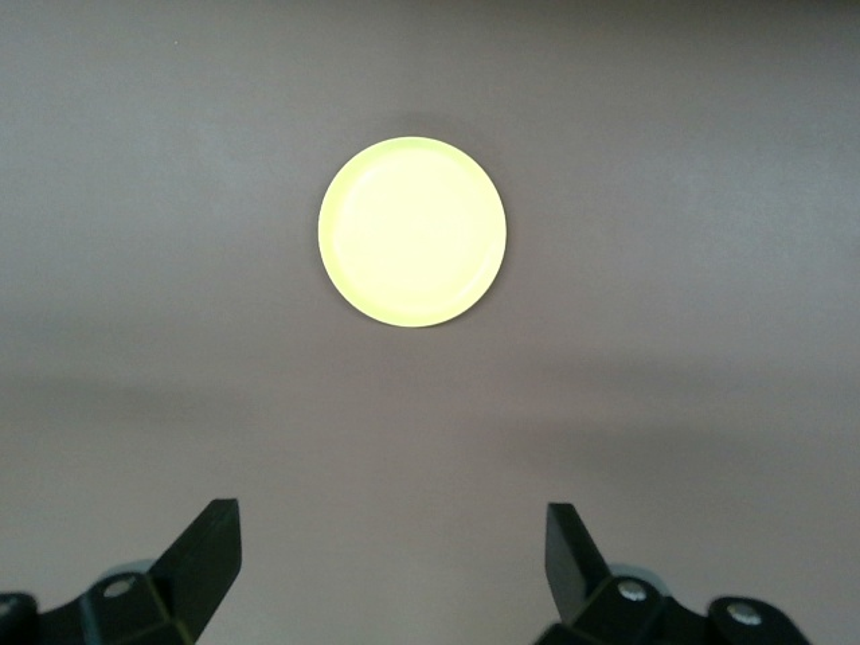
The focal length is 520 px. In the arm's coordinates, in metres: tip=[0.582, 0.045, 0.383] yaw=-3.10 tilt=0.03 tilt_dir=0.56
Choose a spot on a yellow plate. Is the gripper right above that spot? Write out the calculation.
Yellow plate: at (413, 231)
Going straight down, the gripper lands at: (430, 332)
Error right in the picture ≈ -0.017 m
Error up in the picture ≈ 0.104 m
Picture right, in the arm's axes = (cos(yaw), sin(yaw)) = (cos(-3.10), sin(-3.10)) = (-0.999, -0.042)
Picture up, in the arm's axes = (-sin(yaw), cos(yaw)) = (0.042, -0.999)
Move = error right × picture right + error up × picture up = -0.017 × (-0.999, -0.042) + 0.104 × (0.042, -0.999) = (0.021, -0.103) m
New position = tip + move = (0.582, 0.045) + (0.021, -0.103) = (0.603, -0.058) m
Length of the move = √(0.021² + (-0.103)²) = 0.105 m
Lined up (within 0.02 m)? 0.105 ≥ 0.02, so no
